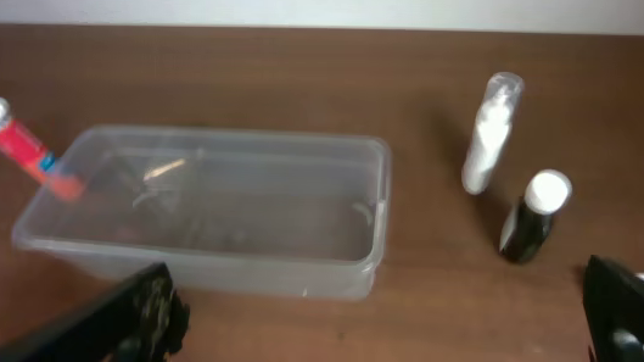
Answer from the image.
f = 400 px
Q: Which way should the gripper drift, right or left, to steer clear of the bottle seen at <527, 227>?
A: Left.
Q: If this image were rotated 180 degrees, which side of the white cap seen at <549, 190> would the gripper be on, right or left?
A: Right.
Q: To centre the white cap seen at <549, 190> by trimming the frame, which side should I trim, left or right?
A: Left.
